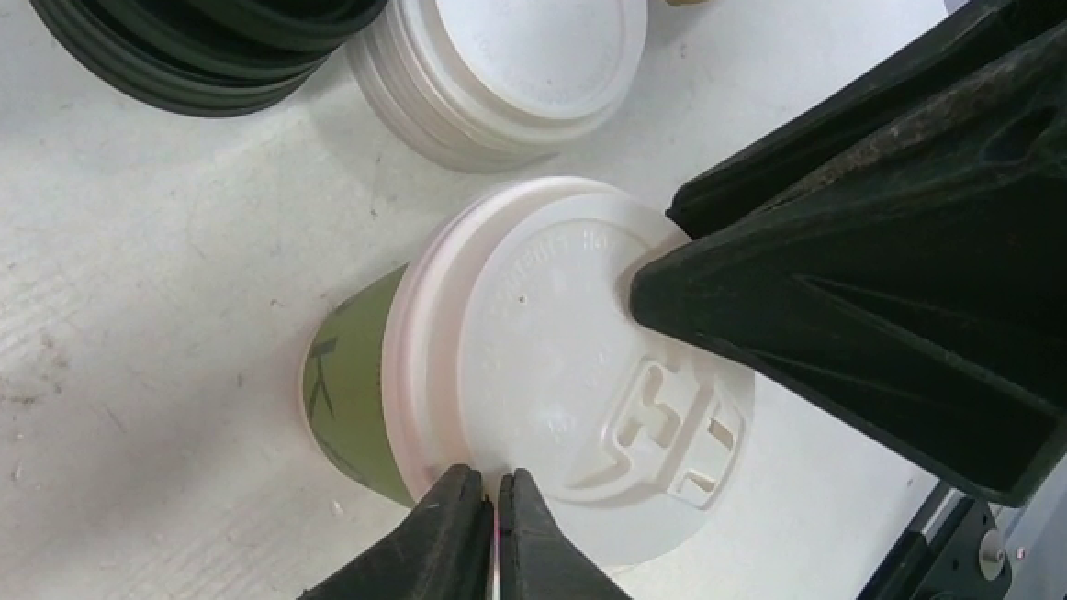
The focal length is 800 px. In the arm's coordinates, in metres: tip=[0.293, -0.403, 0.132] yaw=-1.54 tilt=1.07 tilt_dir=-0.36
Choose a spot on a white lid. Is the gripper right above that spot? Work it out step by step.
White lid: at (601, 406)
Spot straight below the gripper: (289, 464)
Error right in the image ≈ 0.025 m
Error up in the image ≈ 0.015 m
Image right, in the arm's axes = (cos(yaw), sin(yaw)) = (cos(-1.54), sin(-1.54)) = (0.031, -1.000)
Image up, in the arm's axes = (-sin(yaw), cos(yaw)) = (1.000, 0.031)
Move = error right · image right + error up · image up = 0.025 · (0.031, -1.000) + 0.015 · (1.000, 0.031) = (0.016, -0.025) m
Target = tip + move = (0.293, -0.403) + (0.016, -0.025) = (0.309, -0.428) m
Distance to move = √(0.016² + (-0.025)²) = 0.030 m
Lined up (within 0.02 m)? 0.030 ≥ 0.02, so no
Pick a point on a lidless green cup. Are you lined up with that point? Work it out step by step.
Lidless green cup: at (342, 369)
Spot straight below the gripper: (289, 464)
Error right in the image ≈ -0.003 m
Error up in the image ≈ 0.026 m
Image right, in the arm's axes = (cos(yaw), sin(yaw)) = (cos(-1.54), sin(-1.54)) = (0.031, -1.000)
Image up, in the arm's axes = (-sin(yaw), cos(yaw)) = (1.000, 0.031)
Move = error right · image right + error up · image up = -0.003 · (0.031, -1.000) + 0.026 · (1.000, 0.031) = (0.026, 0.004) m
Target = tip + move = (0.293, -0.403) + (0.026, 0.004) = (0.319, -0.399) m
Distance to move = √(0.026² + 0.004²) = 0.026 m
Lined up (within 0.02 m)? 0.026 ≥ 0.02, so no
